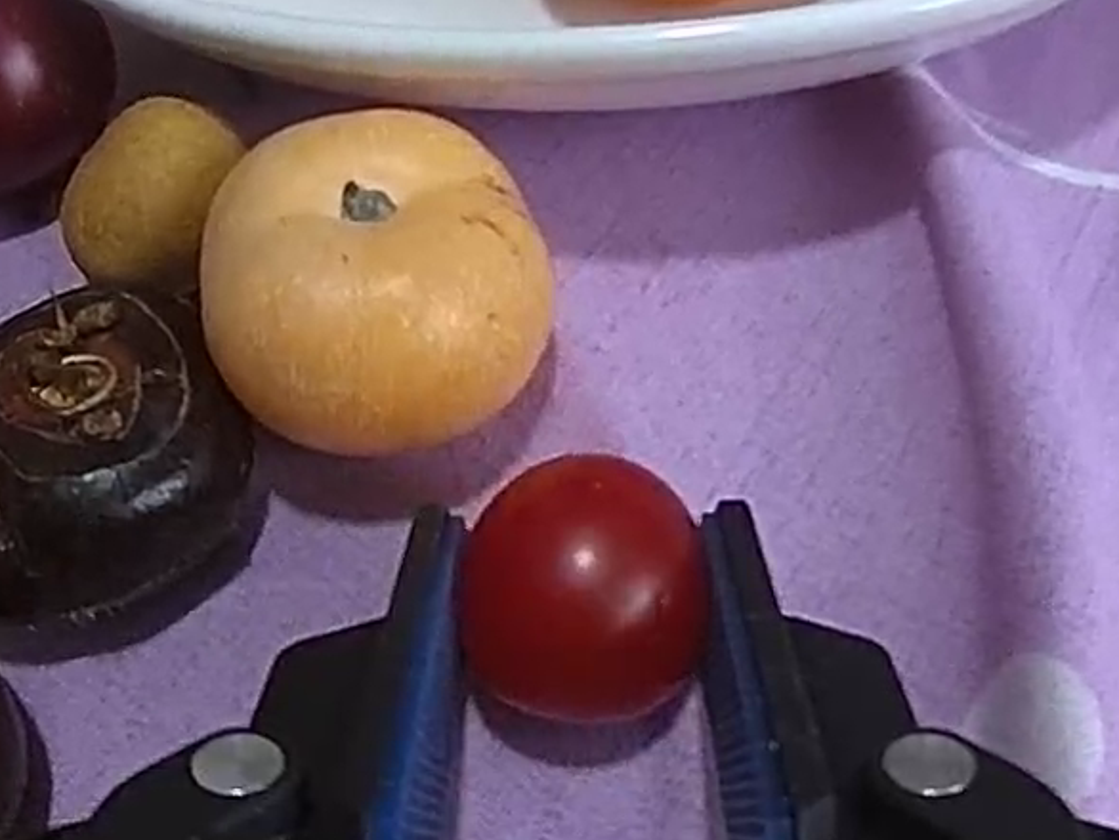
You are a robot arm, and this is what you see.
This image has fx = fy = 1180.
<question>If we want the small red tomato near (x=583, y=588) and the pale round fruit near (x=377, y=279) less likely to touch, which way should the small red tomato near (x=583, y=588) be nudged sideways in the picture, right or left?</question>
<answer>right</answer>
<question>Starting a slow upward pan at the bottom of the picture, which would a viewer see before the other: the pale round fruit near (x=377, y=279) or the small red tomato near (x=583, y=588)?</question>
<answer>the small red tomato</answer>
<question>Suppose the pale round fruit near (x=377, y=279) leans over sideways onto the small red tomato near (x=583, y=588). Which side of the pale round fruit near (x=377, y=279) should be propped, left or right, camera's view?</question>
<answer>right</answer>
